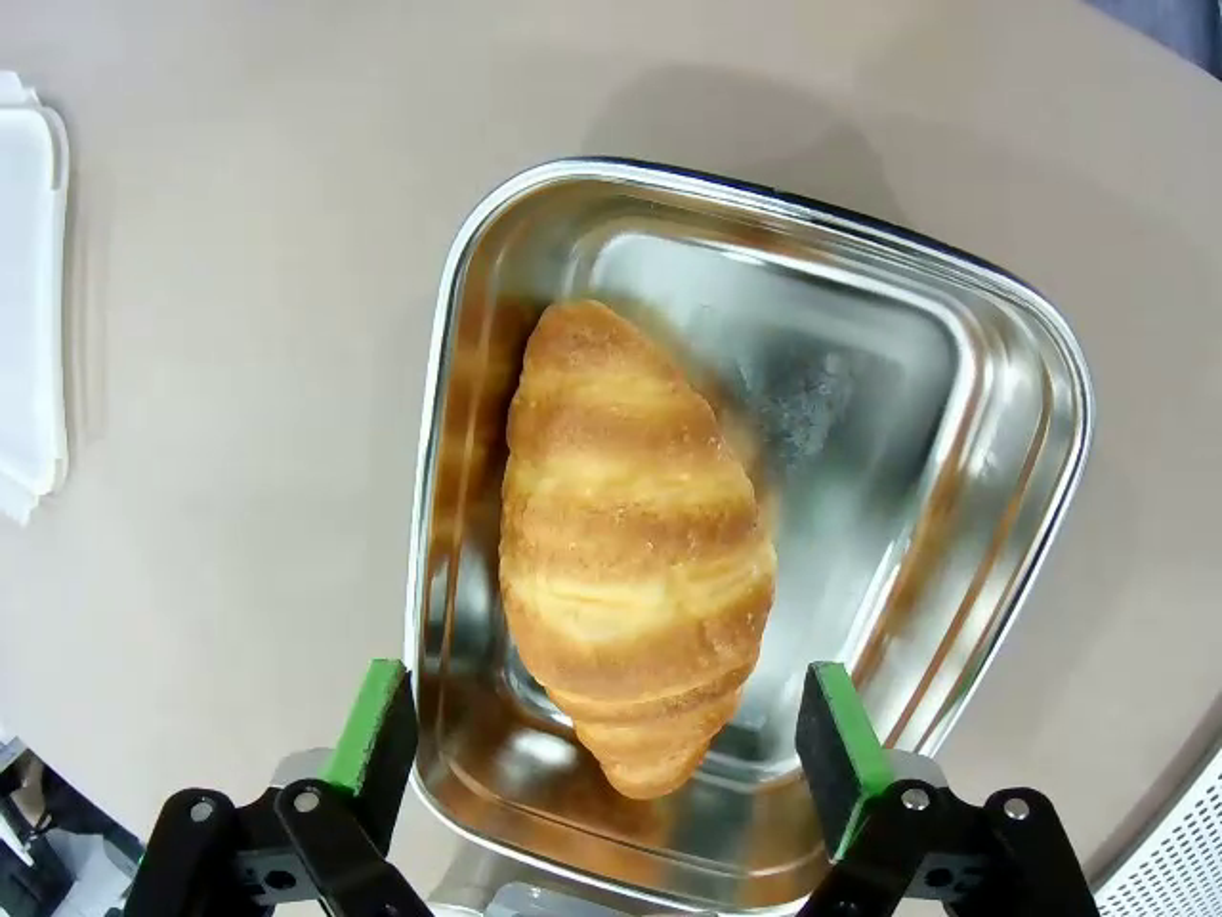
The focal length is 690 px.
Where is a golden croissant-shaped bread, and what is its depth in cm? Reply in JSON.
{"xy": [638, 558], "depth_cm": 14.7}
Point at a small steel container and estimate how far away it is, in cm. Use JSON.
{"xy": [902, 390], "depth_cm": 16.2}
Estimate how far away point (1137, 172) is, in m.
0.127
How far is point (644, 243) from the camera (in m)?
0.162
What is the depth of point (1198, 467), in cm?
14.8
